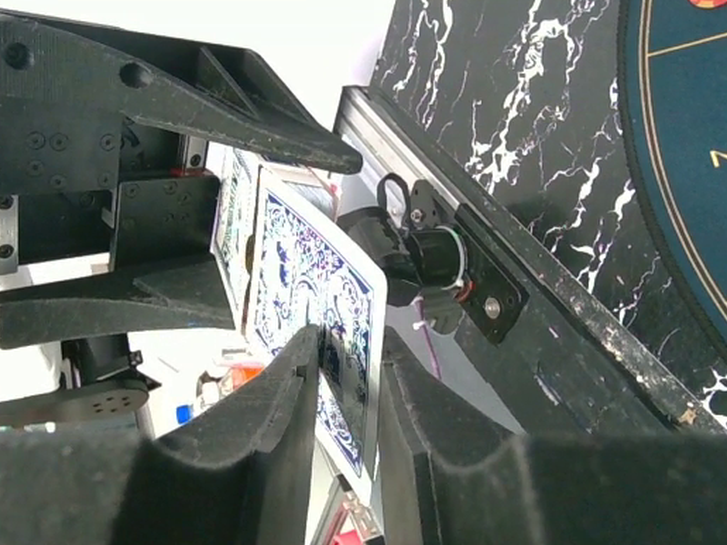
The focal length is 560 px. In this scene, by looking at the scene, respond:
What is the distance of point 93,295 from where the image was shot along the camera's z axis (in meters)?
0.21

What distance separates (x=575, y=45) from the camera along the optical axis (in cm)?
42.3

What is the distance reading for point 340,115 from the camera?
781 mm

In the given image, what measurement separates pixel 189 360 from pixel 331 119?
429mm

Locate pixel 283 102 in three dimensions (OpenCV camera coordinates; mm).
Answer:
(-31, -66, 213)

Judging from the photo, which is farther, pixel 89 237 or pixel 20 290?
pixel 89 237

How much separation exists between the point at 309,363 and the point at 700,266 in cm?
32.7

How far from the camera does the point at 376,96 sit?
695mm

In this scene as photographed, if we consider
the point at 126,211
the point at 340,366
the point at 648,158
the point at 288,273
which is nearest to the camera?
the point at 340,366

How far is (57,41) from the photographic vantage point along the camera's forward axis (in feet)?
0.54

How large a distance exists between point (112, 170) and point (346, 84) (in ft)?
1.93

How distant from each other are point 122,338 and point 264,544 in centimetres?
46.6

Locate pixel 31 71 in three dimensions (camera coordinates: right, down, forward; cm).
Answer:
(-10.2, -6.2, 16.5)

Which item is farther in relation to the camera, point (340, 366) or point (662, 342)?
point (662, 342)

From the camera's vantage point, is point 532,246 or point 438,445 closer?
point 438,445

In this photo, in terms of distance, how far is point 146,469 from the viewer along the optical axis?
3.6cm

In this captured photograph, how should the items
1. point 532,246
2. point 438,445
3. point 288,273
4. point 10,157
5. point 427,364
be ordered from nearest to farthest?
1. point 438,445
2. point 288,273
3. point 10,157
4. point 532,246
5. point 427,364

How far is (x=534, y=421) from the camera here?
0.51 meters

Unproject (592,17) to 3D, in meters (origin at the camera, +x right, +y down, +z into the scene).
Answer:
(0.169, -0.189, 0.407)

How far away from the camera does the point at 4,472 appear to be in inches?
1.25

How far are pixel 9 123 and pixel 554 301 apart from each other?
418 millimetres

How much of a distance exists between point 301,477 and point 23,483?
0.07 m

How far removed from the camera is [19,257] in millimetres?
206
